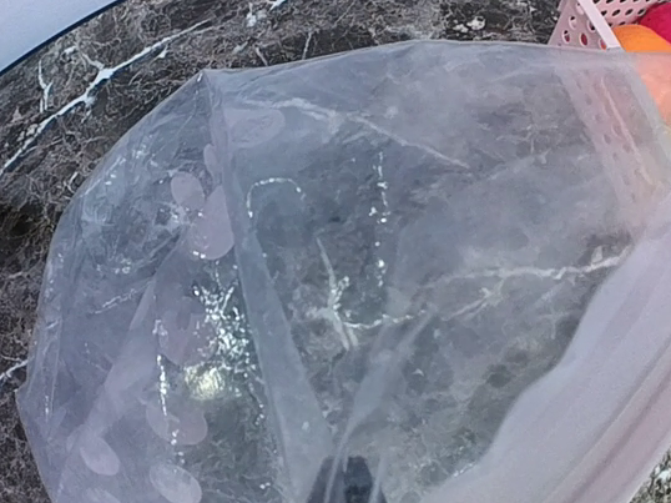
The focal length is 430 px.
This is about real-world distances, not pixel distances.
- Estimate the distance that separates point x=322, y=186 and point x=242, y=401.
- 143 mm
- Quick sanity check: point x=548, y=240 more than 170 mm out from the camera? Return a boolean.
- True
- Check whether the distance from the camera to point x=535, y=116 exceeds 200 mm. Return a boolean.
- True
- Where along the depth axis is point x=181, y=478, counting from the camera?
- 233 mm
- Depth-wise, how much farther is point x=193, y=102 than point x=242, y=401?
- 46 mm
